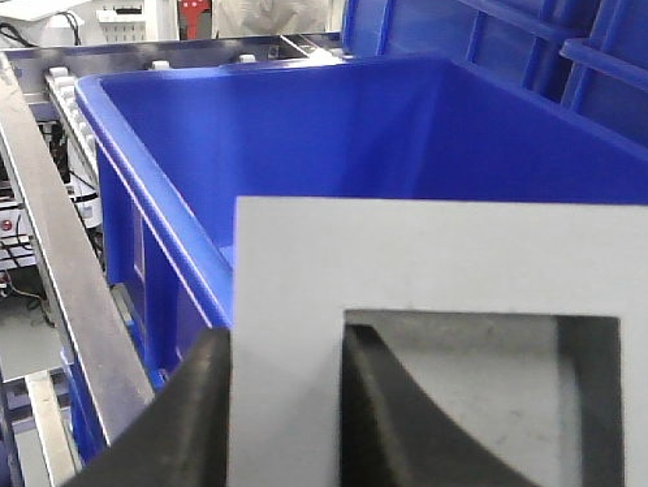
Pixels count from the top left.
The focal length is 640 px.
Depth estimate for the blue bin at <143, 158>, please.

Estimated at 365mm.

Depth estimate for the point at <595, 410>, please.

Estimated at 128mm.

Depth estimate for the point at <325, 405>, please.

Estimated at 117mm.

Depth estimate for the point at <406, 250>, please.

Estimated at 121mm.

